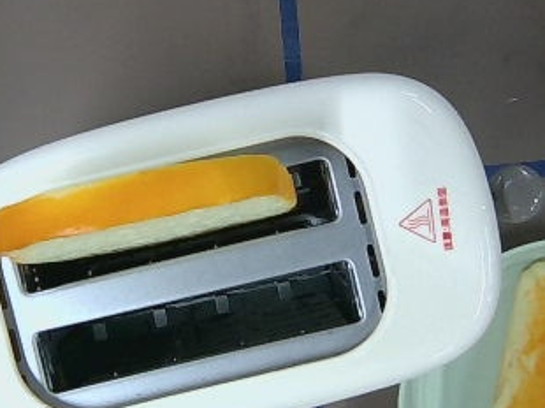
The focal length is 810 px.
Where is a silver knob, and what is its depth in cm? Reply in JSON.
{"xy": [521, 189], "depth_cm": 34.3}
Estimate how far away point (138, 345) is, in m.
0.350
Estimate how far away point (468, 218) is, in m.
0.318
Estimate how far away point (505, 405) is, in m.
0.469
